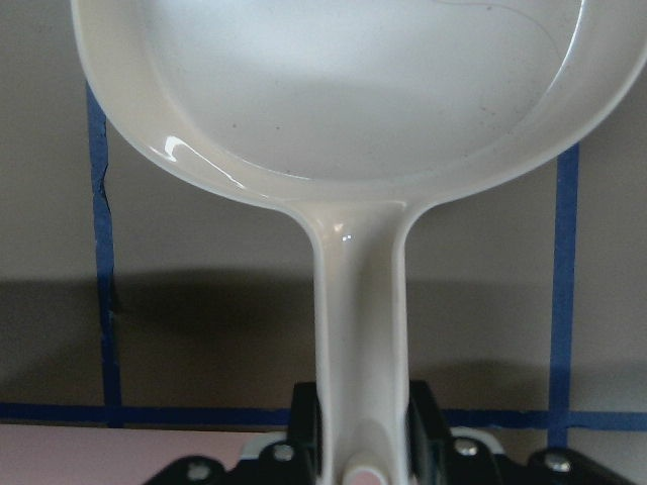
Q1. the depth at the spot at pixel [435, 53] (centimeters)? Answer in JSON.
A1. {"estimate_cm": 22.3}

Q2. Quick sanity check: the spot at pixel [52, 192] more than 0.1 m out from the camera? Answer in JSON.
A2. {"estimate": true}

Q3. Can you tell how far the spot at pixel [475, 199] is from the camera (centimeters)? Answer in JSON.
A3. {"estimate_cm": 23.5}

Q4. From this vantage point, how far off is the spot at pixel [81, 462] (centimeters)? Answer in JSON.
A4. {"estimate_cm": 26.5}

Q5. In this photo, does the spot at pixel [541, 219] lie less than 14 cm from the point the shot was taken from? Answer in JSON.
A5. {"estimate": false}

